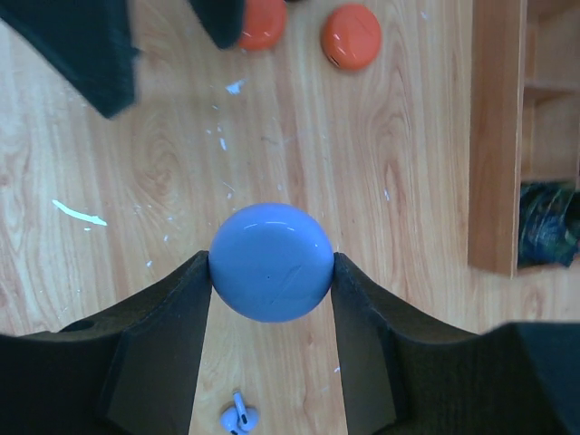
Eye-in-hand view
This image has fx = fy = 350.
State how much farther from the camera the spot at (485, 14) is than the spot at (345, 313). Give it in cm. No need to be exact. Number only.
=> 21
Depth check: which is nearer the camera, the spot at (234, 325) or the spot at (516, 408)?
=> spot at (516, 408)
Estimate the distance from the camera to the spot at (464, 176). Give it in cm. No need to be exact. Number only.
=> 35
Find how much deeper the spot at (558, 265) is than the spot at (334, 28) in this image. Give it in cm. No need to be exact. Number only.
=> 6
